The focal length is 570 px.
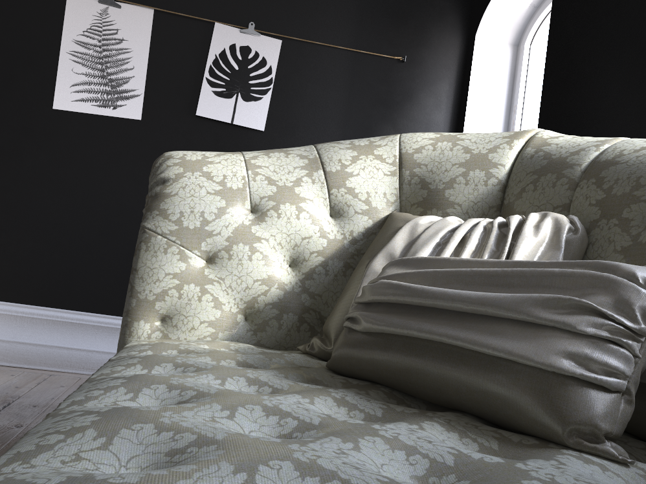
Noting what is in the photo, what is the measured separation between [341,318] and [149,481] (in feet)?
2.89

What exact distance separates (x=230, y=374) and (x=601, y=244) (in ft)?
2.60

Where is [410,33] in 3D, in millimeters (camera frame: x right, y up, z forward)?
(560, 1328, 3690)

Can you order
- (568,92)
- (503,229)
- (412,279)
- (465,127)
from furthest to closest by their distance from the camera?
(465,127)
(568,92)
(503,229)
(412,279)

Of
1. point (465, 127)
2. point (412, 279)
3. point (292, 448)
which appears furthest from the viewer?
point (465, 127)

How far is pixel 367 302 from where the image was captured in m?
0.97

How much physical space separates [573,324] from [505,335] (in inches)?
3.1

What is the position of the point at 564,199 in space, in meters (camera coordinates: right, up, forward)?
(0.55, 0.10, 1.31)

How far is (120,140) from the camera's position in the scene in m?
3.24

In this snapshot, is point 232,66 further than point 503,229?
Yes

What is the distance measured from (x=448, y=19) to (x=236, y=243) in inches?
114

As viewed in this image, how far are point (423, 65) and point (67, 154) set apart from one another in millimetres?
2208

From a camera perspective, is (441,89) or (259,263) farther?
(441,89)

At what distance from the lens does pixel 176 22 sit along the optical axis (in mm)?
3355

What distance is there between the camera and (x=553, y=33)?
9.23 feet

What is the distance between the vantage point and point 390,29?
3.66m

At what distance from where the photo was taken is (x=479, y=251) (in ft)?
3.89

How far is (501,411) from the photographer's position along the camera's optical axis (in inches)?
26.8

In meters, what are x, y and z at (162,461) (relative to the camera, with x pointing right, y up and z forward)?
(-0.13, -0.17, 0.44)

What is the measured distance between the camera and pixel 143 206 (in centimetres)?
324

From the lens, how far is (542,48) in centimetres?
353

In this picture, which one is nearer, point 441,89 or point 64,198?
point 64,198

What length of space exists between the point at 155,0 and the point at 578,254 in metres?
2.98
